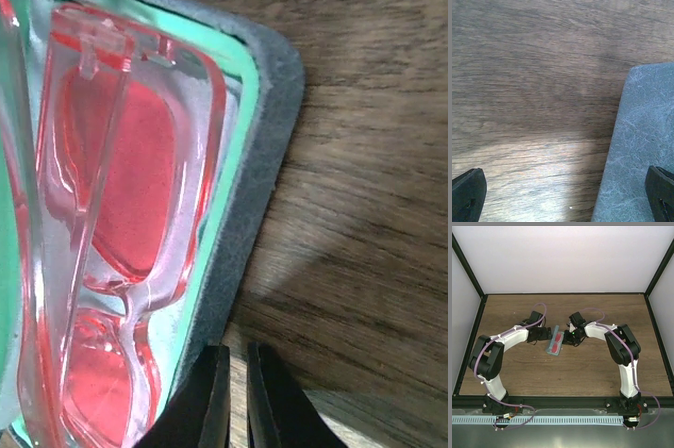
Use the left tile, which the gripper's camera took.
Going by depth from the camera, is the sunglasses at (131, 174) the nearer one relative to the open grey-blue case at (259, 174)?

No.

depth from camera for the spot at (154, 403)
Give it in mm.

122 millimetres.

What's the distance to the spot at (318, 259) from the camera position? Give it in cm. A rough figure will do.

8 centimetres.

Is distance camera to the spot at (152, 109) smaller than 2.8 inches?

No.

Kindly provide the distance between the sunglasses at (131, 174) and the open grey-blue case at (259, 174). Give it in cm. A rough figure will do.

4 centimetres.

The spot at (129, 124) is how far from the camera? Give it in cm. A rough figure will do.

9 centimetres.

